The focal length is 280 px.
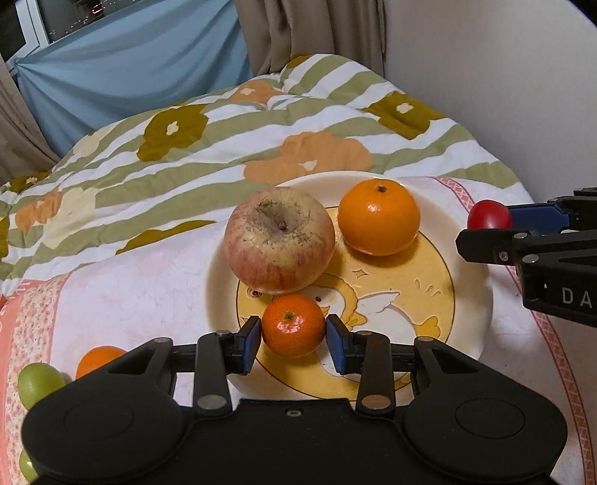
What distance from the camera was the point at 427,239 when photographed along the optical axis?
0.694 feet

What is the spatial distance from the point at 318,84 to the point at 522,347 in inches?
37.82

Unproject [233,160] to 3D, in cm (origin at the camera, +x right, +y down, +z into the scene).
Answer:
(-14.6, -24.0, 63.5)

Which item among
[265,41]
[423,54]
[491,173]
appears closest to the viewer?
[491,173]

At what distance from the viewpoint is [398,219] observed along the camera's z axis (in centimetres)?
18.1

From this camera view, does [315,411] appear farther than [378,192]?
No

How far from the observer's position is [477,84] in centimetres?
62.7

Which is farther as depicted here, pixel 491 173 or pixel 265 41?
pixel 265 41

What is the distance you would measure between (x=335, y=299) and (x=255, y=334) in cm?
8.1

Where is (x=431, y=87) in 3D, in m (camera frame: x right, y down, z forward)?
(0.548, -0.685, 0.855)

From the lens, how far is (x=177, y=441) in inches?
1.78

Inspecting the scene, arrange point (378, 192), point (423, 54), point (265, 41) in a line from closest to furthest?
point (378, 192) → point (423, 54) → point (265, 41)

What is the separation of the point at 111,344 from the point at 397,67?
138.3cm

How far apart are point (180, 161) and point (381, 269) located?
63.8 centimetres

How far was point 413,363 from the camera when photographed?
9.4cm

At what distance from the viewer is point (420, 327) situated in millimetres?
173

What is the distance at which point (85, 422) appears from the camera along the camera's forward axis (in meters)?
0.042

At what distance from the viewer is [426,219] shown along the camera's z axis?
209mm

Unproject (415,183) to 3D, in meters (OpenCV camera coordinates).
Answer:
(0.128, -0.080, 0.266)

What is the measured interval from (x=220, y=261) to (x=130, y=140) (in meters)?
0.861

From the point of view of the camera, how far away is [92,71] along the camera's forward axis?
0.821m

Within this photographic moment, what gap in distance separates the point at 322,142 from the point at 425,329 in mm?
550

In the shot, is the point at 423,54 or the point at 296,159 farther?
the point at 423,54
